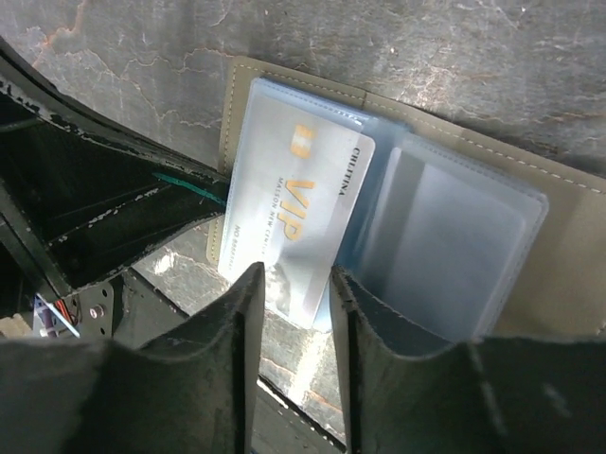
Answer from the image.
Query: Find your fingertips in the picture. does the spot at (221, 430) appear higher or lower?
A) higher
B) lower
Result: B
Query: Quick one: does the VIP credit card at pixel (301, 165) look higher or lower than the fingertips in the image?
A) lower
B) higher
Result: B
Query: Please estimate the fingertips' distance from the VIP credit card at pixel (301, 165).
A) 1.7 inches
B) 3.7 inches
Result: A
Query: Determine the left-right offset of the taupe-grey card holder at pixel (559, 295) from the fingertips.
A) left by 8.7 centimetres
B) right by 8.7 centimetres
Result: B
